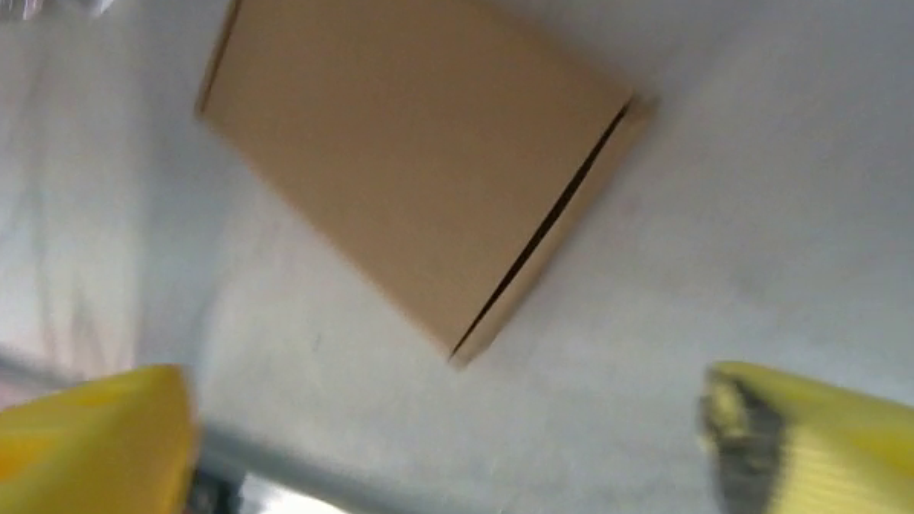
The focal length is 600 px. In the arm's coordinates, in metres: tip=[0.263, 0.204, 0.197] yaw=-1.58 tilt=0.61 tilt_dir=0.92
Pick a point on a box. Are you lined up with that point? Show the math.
Box: at (428, 127)
Spot straight below the gripper: (660, 208)
Gap right in the image: about -0.088 m
Gap up in the image: about 0.034 m
Image right, in the arm's axes = (cos(yaw), sin(yaw)) = (cos(-1.58), sin(-1.58)) = (-0.009, -1.000)
Image up, in the arm's axes = (-sin(yaw), cos(yaw)) = (1.000, -0.009)
Move = gap right * image right + gap up * image up = -0.088 * (-0.009, -1.000) + 0.034 * (1.000, -0.009) = (0.035, 0.088) m
Target = tip + move = (0.263, 0.204) + (0.035, 0.088) = (0.298, 0.292) m
Length of the move = sqrt(0.035^2 + 0.088^2) = 0.095 m
Lined up (within 0.02 m)? 0.095 >= 0.02, so no
